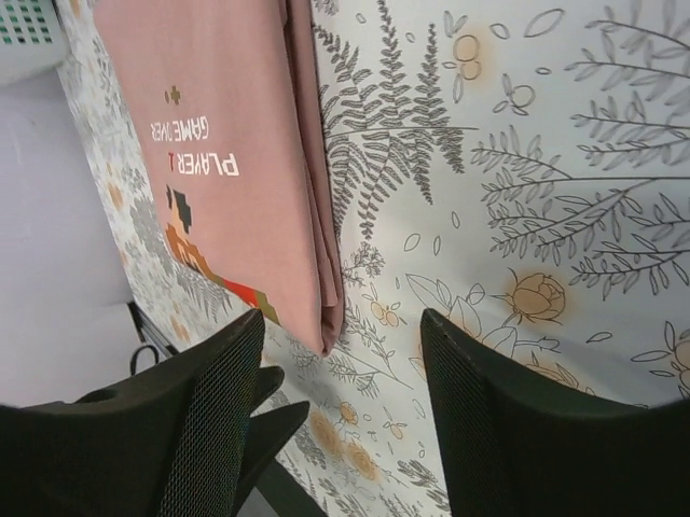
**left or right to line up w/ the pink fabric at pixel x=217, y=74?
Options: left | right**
left

